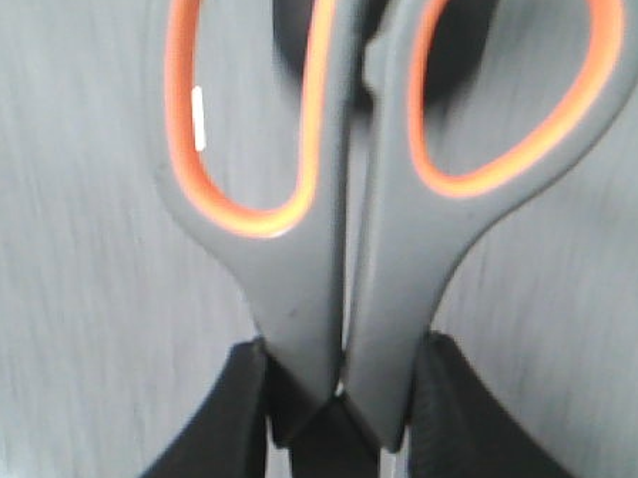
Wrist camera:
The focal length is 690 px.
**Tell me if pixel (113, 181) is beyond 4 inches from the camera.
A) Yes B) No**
A) Yes

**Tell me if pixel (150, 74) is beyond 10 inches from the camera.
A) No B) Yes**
A) No

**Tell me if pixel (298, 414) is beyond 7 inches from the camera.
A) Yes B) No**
B) No

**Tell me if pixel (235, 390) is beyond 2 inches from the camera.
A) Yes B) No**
A) Yes

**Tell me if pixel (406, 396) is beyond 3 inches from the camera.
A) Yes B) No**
A) Yes

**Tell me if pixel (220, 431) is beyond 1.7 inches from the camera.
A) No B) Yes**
B) Yes

